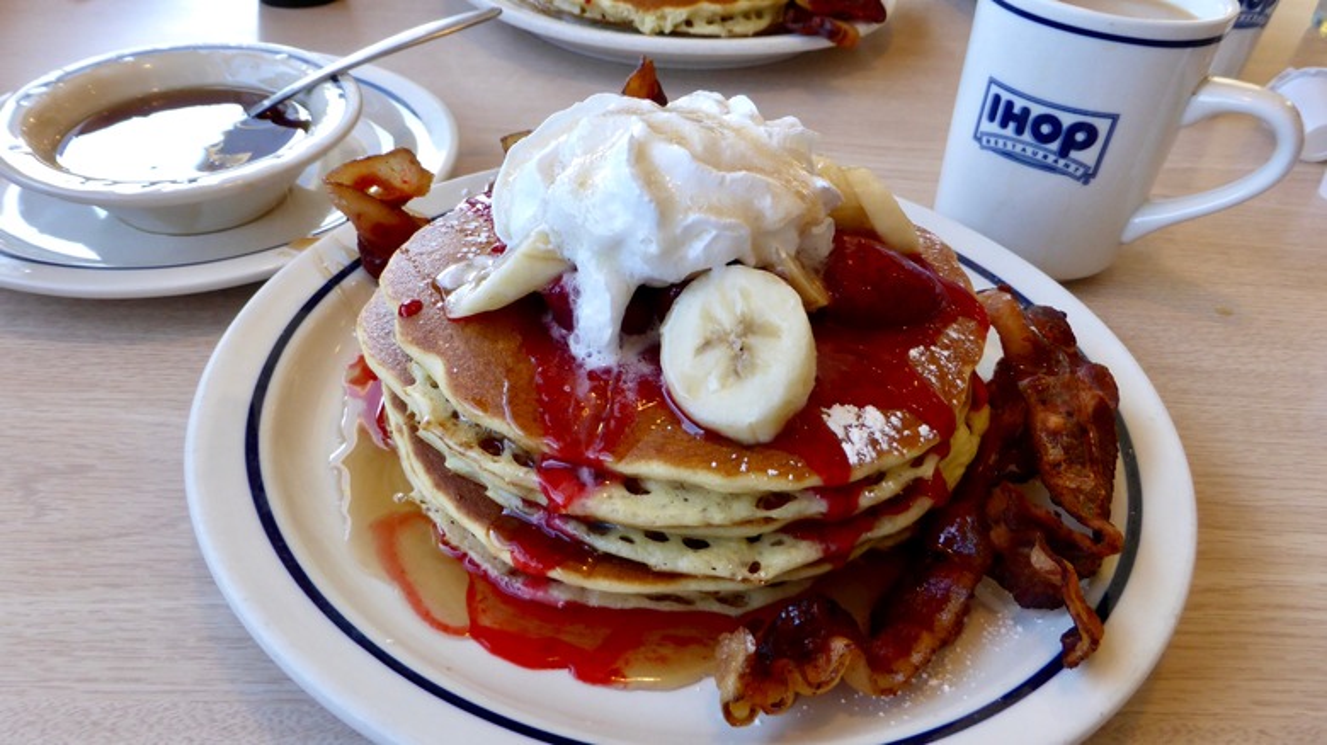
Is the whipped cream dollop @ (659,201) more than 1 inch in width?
Yes
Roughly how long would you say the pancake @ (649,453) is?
4.5 inches
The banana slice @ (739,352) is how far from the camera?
9.4 inches
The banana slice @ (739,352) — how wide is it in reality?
1.2 inches
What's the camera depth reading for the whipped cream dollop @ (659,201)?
9.4 inches
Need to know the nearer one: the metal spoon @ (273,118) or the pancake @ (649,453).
The pancake
